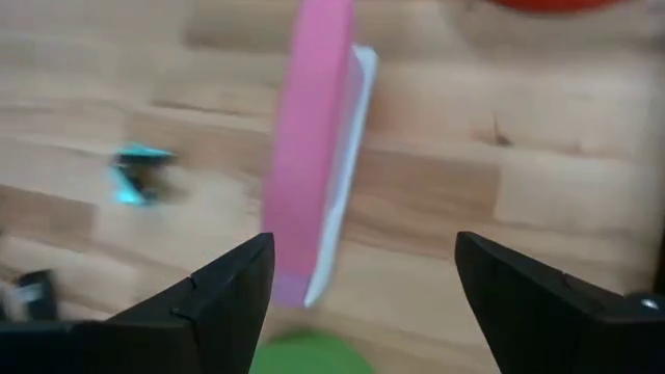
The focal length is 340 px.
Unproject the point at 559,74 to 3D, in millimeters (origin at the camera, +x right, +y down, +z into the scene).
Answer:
(132, -68, 199)

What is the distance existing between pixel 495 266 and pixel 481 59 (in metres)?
0.168

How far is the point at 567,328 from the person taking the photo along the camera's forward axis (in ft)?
0.205

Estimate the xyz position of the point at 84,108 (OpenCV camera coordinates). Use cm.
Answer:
(-21.9, -6.9, 28.7)

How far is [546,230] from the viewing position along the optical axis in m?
0.201

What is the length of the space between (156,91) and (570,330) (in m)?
0.300

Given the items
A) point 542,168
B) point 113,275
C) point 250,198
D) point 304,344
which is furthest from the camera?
point 113,275

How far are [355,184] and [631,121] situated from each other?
0.539 feet

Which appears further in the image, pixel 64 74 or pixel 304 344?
pixel 64 74

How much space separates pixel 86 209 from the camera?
28.6 centimetres

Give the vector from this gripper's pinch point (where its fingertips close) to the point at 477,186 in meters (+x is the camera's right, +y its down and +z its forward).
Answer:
(0.077, -0.019, 0.101)

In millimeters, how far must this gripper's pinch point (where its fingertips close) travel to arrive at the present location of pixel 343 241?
124

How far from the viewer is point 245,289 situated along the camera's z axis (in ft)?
0.265

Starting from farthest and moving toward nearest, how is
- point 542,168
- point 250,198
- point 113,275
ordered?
1. point 113,275
2. point 250,198
3. point 542,168

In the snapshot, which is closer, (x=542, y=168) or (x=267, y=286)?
(x=267, y=286)

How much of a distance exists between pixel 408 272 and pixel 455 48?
148 mm

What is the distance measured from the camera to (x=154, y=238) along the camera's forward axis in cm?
26.9

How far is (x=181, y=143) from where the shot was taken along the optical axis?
0.263 meters

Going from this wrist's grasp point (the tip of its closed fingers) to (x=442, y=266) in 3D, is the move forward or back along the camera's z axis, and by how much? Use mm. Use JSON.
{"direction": "forward", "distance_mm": 106}

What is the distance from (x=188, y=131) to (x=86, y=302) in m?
0.176

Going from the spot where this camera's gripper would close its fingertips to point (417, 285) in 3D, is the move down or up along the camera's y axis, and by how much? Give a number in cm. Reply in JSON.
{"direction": "down", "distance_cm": 4.5}

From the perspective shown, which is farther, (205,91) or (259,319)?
(205,91)

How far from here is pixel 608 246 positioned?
193 millimetres

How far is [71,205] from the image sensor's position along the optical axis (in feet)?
0.952

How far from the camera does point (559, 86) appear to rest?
0.653ft

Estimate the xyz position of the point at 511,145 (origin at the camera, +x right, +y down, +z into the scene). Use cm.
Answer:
(10.6, -2.6, 20.5)
